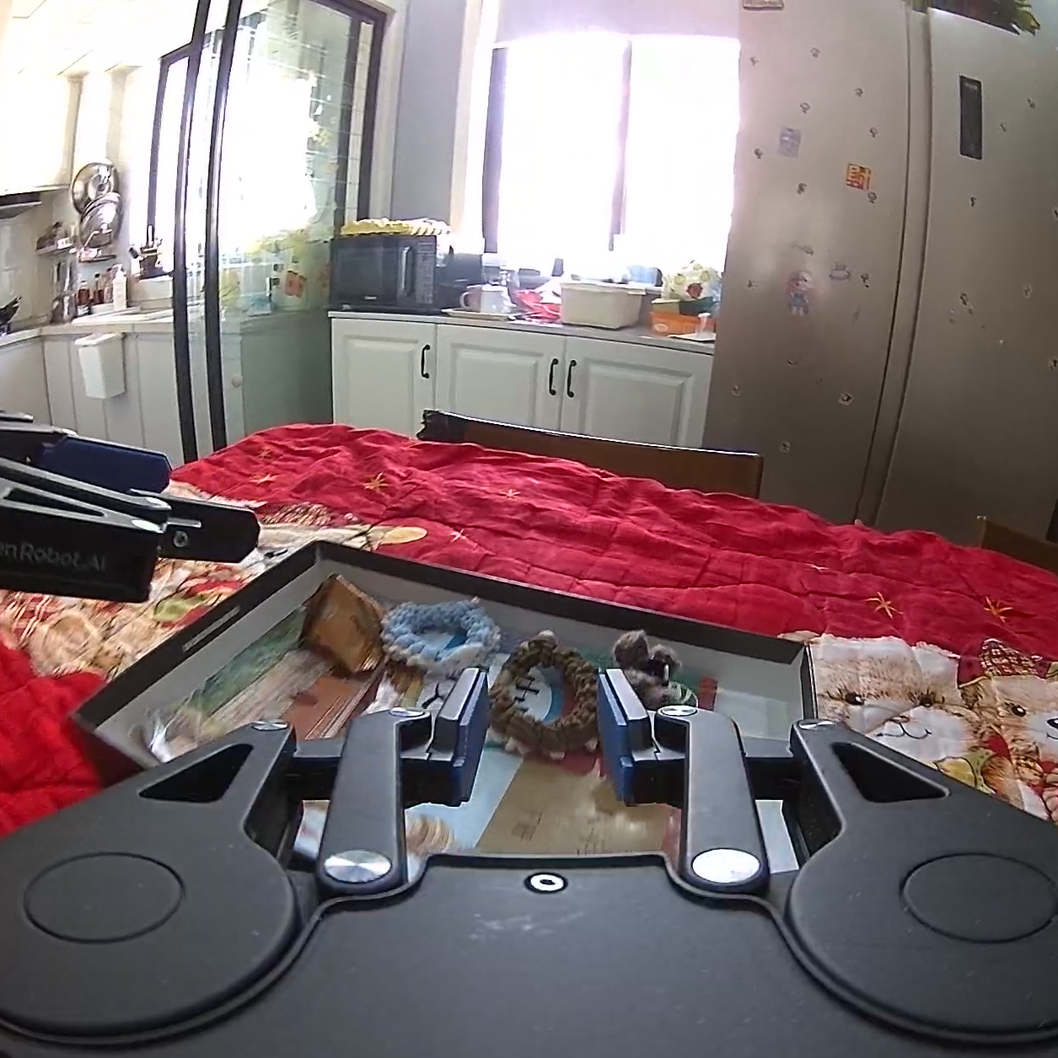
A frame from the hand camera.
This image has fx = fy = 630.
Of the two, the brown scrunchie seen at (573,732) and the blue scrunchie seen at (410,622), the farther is the blue scrunchie.
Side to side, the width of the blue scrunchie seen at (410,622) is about 66mm.
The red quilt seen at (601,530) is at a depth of 530mm.
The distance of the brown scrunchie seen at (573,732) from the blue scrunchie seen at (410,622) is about 126mm.
